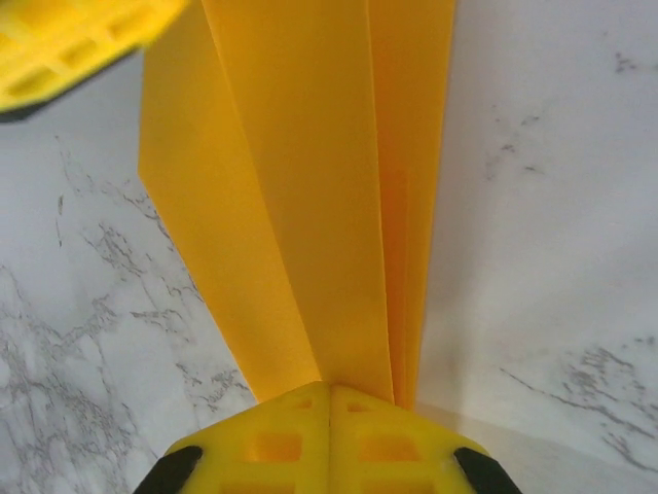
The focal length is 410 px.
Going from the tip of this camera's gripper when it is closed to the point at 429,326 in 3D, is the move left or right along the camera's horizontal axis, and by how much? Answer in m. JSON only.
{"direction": "right", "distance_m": 0.019}

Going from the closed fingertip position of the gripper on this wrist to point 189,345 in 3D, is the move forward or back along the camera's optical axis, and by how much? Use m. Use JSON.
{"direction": "forward", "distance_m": 0.032}

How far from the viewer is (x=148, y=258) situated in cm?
13.4

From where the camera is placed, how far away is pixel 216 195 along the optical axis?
110 millimetres

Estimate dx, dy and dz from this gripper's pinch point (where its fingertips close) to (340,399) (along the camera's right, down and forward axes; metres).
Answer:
(0.002, -0.006, -0.012)

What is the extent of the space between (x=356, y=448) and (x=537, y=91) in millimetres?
66

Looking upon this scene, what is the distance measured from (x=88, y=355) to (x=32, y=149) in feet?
0.312

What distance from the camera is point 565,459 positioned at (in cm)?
6.9

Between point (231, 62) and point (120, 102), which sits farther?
point (120, 102)

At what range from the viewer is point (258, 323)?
10.5 cm

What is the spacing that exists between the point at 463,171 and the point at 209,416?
10.1 cm

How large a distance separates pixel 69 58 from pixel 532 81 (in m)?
0.084

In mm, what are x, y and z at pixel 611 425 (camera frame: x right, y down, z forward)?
(46, 28, 65)

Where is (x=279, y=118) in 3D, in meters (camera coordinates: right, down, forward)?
(-0.011, -0.030, 0.093)

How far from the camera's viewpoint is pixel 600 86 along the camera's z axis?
0.203 ft

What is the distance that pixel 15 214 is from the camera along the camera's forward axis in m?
0.194

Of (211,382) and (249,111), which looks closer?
(249,111)

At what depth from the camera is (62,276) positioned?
0.560ft

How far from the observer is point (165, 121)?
11.9cm

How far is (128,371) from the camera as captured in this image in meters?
0.146

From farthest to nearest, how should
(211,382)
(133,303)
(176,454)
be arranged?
(133,303), (211,382), (176,454)

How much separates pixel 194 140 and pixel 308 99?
0.042m

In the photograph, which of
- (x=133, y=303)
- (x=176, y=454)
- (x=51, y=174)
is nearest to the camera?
(x=176, y=454)

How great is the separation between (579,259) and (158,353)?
0.406ft

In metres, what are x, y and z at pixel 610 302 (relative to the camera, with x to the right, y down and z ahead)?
(0.045, 0.008, 0.063)

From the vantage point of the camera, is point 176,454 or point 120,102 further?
point 120,102

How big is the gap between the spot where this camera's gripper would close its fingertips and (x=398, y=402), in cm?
1.7
